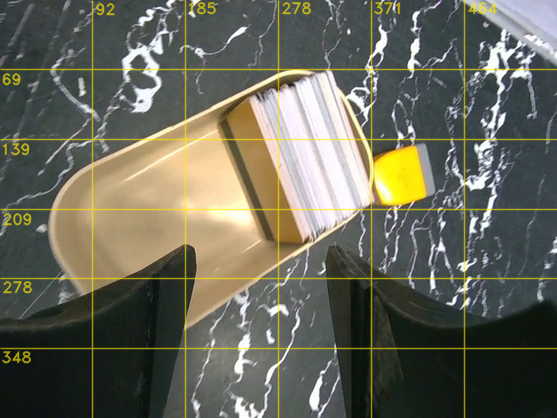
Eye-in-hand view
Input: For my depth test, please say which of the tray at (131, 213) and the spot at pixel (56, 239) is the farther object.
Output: My answer is the tray at (131, 213).
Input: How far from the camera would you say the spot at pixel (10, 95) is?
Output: Roughly 0.196 meters from the viewpoint.
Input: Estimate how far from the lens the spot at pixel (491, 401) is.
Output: 0.047 meters or so.
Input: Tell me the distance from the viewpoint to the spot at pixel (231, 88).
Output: Around 0.239 meters.
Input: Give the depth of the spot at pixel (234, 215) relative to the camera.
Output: About 0.236 meters from the camera.
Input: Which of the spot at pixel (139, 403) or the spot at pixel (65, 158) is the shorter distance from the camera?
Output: The spot at pixel (139, 403) is nearer the lens.
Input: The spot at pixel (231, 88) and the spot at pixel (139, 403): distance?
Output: Just about 0.205 meters.
